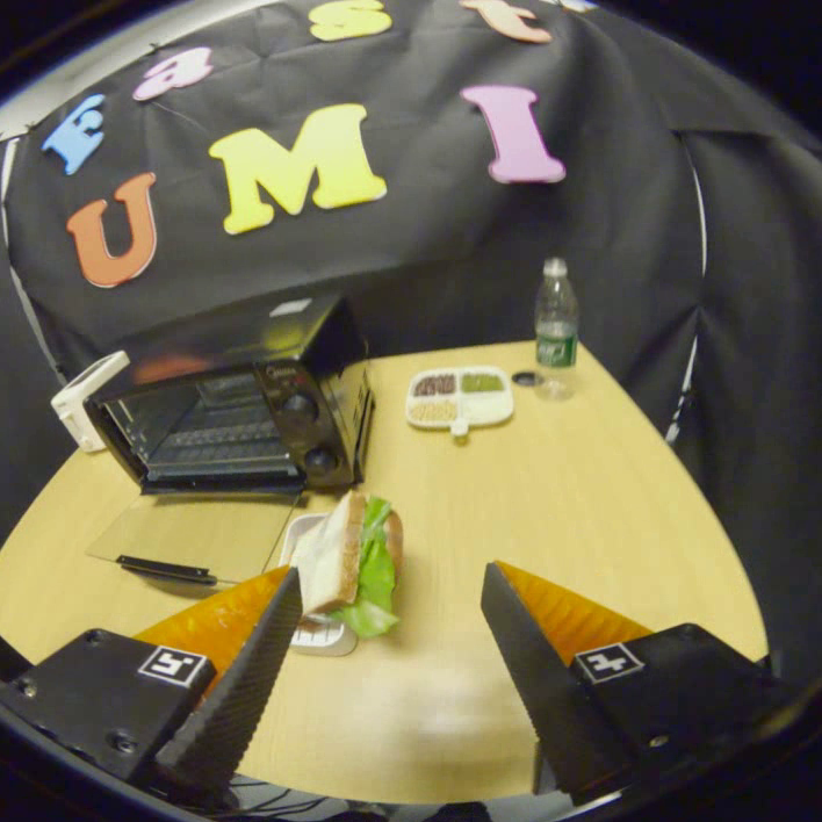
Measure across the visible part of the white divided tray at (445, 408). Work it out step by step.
Real size ~ 16.0 cm
Edges: (405, 405), (513, 397)
Size in the image = sqrt((513 - 405)**2 + (405 - 397)**2) = 108 px
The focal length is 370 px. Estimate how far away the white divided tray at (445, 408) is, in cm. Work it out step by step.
Depth = focal length * real size / size in the image = 370 * 16.0 / 108 = 54.8 cm
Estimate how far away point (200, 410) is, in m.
0.620
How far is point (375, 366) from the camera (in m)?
0.739
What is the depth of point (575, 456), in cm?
40.9
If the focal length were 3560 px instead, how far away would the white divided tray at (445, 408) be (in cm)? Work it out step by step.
Depth = focal length * real size / size in the image = 3560 * 16.0 / 108 = 527.4 cm
